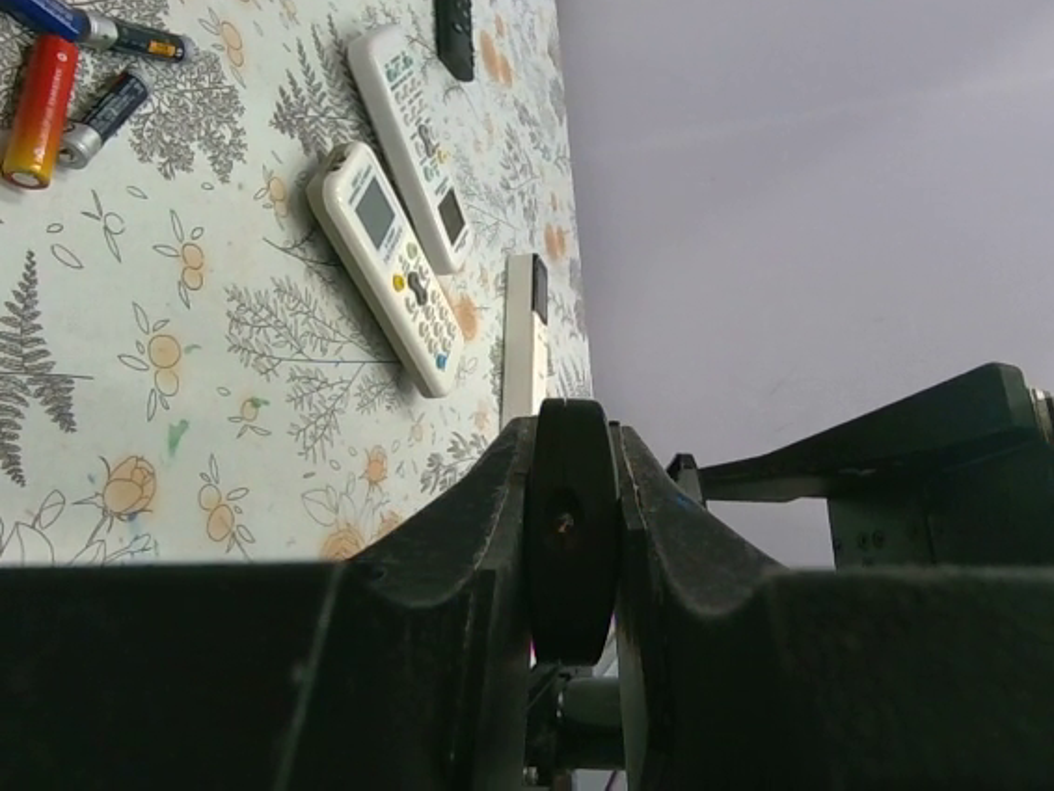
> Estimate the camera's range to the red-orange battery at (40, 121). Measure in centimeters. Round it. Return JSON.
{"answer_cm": 19}
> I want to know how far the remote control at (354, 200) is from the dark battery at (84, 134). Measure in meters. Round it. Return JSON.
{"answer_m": 0.12}
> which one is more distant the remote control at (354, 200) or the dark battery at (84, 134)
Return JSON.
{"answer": "remote control"}
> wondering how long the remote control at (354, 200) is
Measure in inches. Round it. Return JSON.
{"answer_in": 5}
